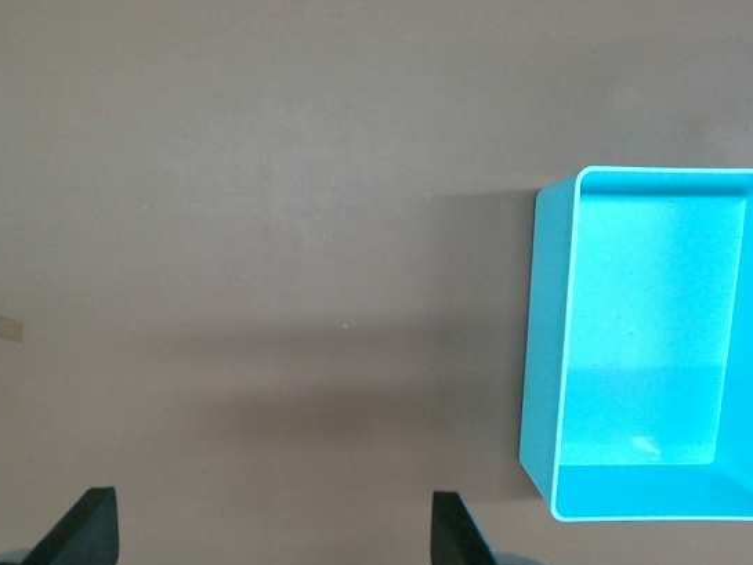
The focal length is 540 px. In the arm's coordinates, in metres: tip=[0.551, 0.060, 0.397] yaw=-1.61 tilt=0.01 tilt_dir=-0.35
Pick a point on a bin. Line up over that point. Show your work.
Bin: pixel (535, 351)
Spot straight below the gripper: (300, 326)
Offset right in the image ≈ 0.238 m
Offset up in the image ≈ -0.027 m
Image right, in the arm's axes = (cos(yaw), sin(yaw)) = (cos(-1.61), sin(-1.61)) = (-0.039, -0.999)
Image up, in the arm's axes = (-sin(yaw), cos(yaw)) = (0.999, -0.039)
Move = offset right * image right + offset up * image up = 0.238 * (-0.039, -0.999) + (-0.027) * (0.999, -0.039) = (-0.036, -0.237) m
Goal = tip + move = (0.551, 0.060) + (-0.036, -0.237) = (0.515, -0.177) m
Distance to move = sqrt((-0.036)^2 + (-0.237)^2) = 0.240 m
Already lined up (within 0.02 m)? 0.240 >= 0.02, so no
